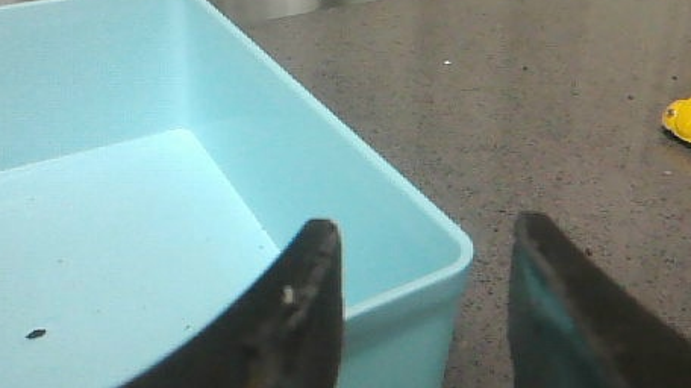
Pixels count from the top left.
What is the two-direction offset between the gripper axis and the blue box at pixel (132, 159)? You'd move 172 mm left and 126 mm down.
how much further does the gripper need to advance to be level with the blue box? I'd say 317 mm.
